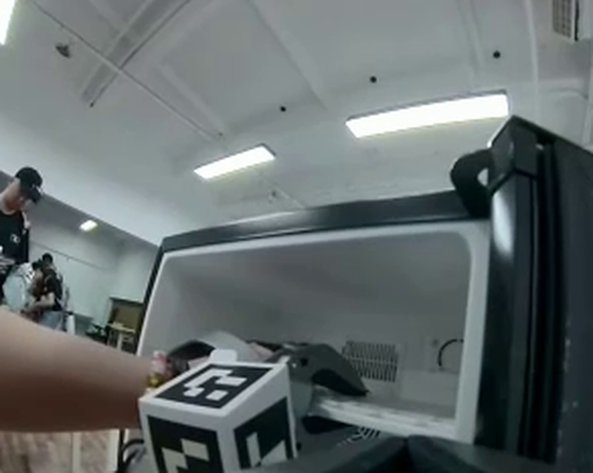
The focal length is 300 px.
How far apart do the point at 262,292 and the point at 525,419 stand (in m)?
0.325

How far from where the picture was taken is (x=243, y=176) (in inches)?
176.39

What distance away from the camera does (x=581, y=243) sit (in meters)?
0.071

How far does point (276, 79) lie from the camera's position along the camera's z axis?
3013mm

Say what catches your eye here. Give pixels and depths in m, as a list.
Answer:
- shelf [389, 421]: 0.172 m

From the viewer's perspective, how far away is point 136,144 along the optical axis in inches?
177.94

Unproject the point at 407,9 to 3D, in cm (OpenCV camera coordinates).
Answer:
(68.2, -172.6, 193.9)

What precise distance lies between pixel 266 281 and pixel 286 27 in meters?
2.773

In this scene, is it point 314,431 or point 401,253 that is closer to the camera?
point 401,253

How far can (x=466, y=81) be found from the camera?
2.228 meters

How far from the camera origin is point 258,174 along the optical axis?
4335 millimetres

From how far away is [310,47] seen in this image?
100.55 inches

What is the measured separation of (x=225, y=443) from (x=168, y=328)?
279 millimetres

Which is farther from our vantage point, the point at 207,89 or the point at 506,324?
the point at 207,89

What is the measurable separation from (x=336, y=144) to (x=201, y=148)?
1971 millimetres

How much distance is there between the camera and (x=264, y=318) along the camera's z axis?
1.497ft

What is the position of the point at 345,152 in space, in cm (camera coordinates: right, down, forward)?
(50.9, -94.8, 340.9)

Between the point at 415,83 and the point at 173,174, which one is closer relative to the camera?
the point at 415,83
